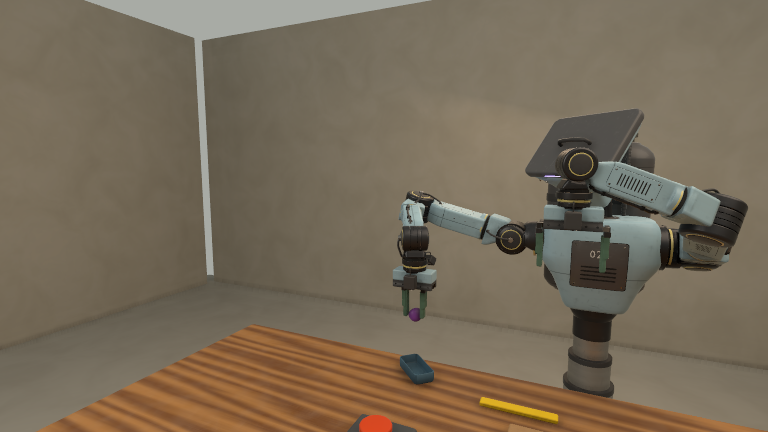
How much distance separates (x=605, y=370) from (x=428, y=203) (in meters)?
0.725

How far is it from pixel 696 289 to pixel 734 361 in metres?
0.554

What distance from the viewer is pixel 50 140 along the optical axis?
329.8 cm

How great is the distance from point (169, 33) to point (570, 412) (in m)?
4.826

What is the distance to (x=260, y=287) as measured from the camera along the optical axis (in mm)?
4619

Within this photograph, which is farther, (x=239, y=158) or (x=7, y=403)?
(x=239, y=158)

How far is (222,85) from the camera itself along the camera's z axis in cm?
452.3

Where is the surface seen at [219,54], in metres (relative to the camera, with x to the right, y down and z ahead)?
(-1.827, -1.794, 4.492)

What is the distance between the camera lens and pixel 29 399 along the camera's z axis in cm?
242.4

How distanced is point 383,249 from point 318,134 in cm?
132.9

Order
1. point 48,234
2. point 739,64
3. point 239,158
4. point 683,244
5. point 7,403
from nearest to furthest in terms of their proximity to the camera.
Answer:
1. point 683,244
2. point 7,403
3. point 739,64
4. point 48,234
5. point 239,158

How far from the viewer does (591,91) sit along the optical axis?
3039 millimetres

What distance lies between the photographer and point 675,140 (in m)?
2.857

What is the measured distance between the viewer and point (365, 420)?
34.06 inches

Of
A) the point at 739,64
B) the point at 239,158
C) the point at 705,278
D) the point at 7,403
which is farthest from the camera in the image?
the point at 239,158

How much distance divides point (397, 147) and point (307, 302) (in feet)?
5.979

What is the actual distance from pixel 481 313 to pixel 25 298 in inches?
146.61

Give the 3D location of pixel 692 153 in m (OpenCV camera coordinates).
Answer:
(2.155, -0.437, 2.825)

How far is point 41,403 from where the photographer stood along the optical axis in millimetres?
2383

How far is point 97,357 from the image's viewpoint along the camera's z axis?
9.699 ft

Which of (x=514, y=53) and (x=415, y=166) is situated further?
(x=415, y=166)

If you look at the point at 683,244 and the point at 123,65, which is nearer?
the point at 683,244

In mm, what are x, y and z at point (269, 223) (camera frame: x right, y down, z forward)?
(-1263, 83, 4461)
